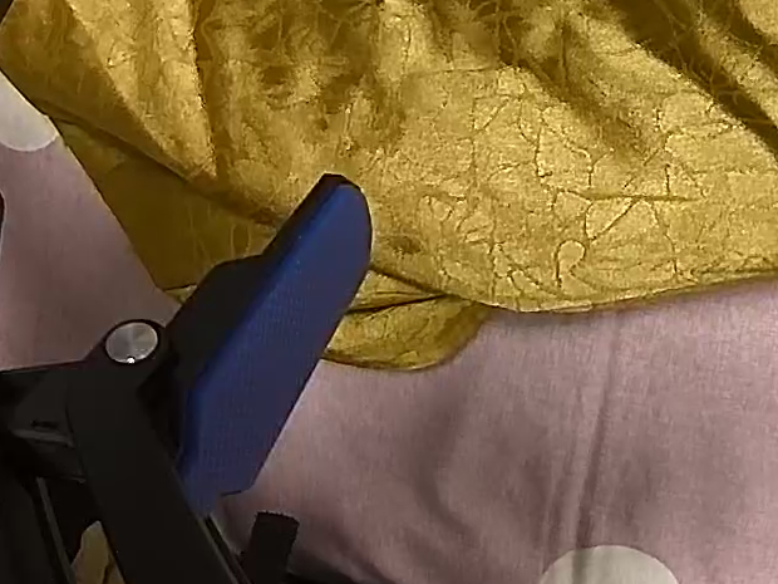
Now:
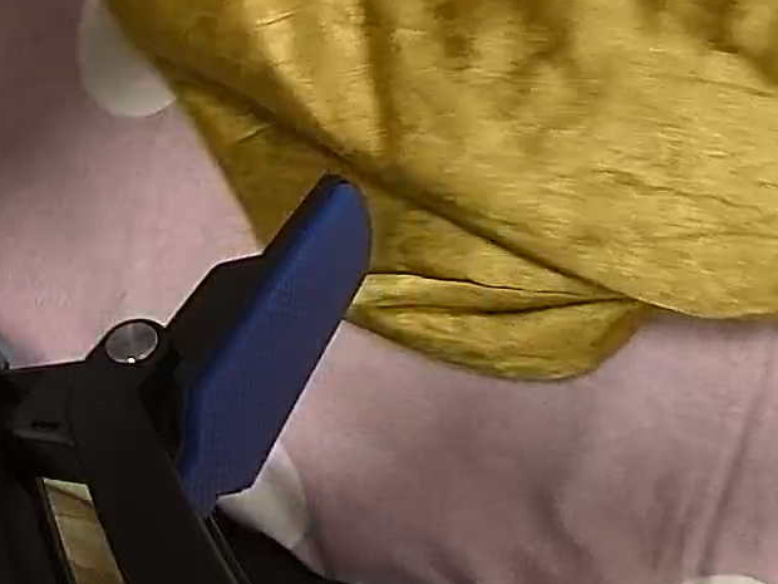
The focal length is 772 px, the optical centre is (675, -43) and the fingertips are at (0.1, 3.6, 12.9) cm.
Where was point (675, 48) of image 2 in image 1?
[468, 65]
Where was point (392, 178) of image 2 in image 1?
[234, 199]
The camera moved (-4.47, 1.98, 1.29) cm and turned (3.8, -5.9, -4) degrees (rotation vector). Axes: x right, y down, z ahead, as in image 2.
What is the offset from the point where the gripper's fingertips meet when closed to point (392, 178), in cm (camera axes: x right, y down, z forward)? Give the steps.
Match in image 1: (234, 199)
Lens distortion: too large to triangulate
Estimated depth ≈ 20.4 cm
Right of the camera ≈ -8.1 cm
Down from the camera ≈ 6.3 cm
Offset = (right, down, depth) - fingertips = (-8.1, 6.3, 20.4) - (0.1, 3.6, 12.9) = (-8.2, 2.7, 7.5) cm
Would closing now pinch that exact spot? no
